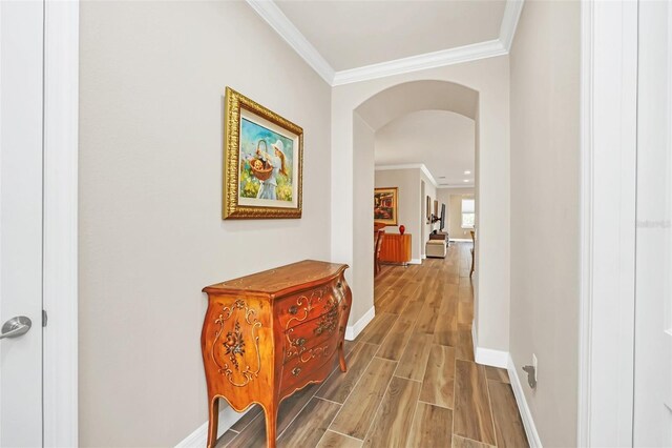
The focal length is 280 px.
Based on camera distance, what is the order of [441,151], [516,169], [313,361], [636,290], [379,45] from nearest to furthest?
[636,290] < [313,361] < [516,169] < [379,45] < [441,151]

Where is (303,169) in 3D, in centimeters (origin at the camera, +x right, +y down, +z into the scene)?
(-26, -45, 227)

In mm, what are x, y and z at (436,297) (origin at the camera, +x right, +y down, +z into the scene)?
(1499, 1091, 4121)

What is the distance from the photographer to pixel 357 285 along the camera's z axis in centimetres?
282

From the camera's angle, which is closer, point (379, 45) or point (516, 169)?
point (516, 169)

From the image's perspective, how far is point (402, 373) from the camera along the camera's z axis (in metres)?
2.06

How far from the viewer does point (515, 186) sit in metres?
1.91

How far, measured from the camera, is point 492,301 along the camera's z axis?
221cm

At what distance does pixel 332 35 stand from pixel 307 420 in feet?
8.66

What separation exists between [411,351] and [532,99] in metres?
2.05

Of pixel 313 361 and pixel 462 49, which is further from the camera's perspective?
pixel 462 49

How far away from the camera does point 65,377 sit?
2.83ft

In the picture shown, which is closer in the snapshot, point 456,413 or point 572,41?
point 572,41

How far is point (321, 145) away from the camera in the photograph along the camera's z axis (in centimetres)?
256

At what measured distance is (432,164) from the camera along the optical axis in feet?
24.9

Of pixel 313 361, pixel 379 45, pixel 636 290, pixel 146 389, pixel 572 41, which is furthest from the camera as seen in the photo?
pixel 379 45

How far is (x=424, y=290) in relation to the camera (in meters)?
4.49

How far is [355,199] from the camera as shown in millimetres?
2760

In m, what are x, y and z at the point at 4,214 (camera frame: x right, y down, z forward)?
(-0.93, -0.03, 0.77)

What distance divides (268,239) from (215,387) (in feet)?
2.86

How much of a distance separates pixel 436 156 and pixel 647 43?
6088 millimetres

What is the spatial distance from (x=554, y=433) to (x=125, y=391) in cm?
170

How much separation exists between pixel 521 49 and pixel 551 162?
3.43ft
